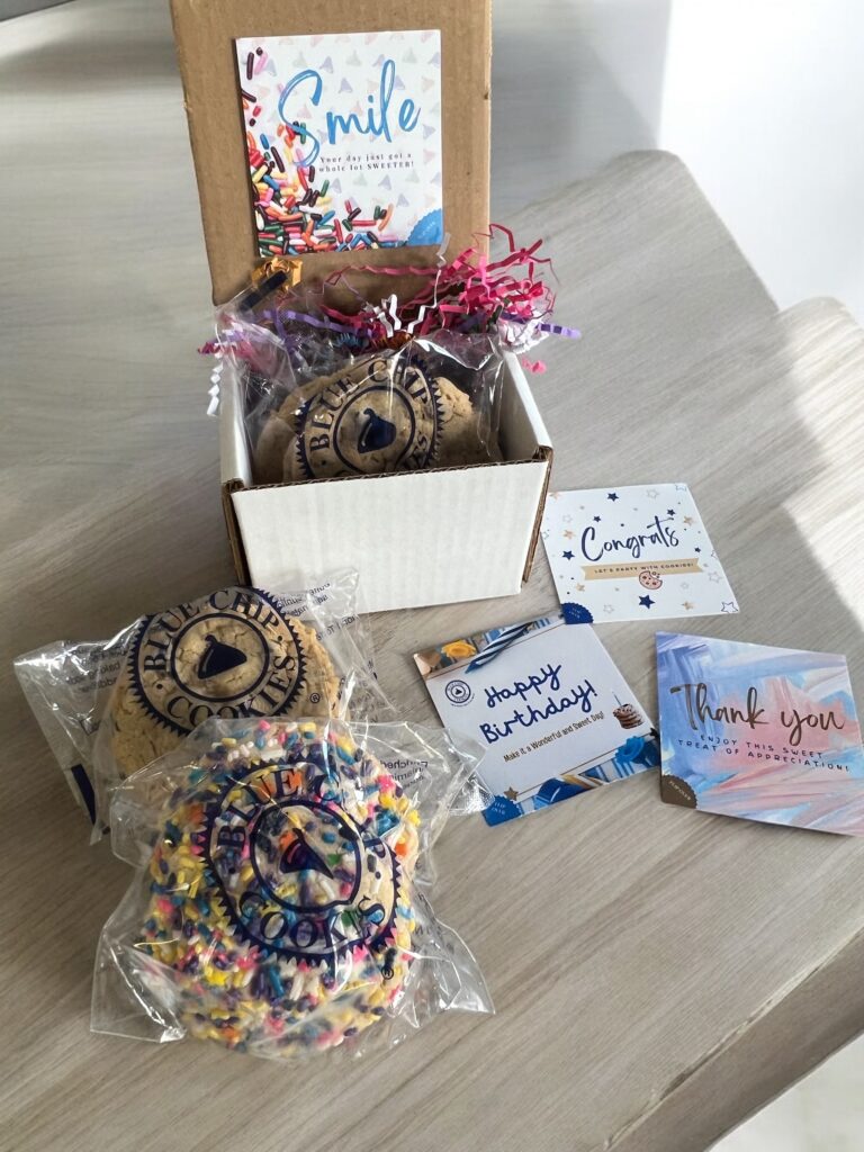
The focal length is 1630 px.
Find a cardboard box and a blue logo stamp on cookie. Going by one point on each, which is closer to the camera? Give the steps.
Cardboard box: at (397, 516), depth ~ 52.0 cm
Blue logo stamp on cookie: at (298, 869), depth ~ 44.8 cm
Compare the depths: 44.8 < 52.0
Closer to the camera: blue logo stamp on cookie
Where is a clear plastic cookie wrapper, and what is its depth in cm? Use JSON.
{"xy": [286, 891], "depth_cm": 44.6}
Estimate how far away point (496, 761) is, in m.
0.528
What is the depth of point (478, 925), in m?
0.495
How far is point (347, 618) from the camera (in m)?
0.540
